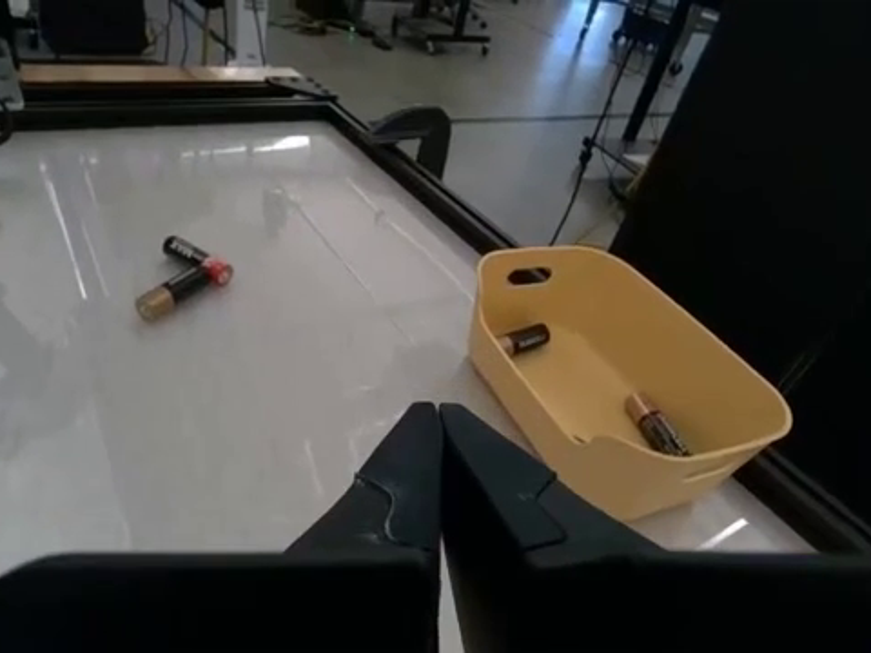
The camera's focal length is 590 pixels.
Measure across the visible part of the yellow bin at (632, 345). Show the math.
Actual size ≈ 15.9 cm
Edges: (479, 268), (721, 481)
Size in the image = √((721 − 479)² + (481 − 268)²) = 322 px
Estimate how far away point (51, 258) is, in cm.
36.2
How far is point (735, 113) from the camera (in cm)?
118.7
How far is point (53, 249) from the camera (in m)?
0.370
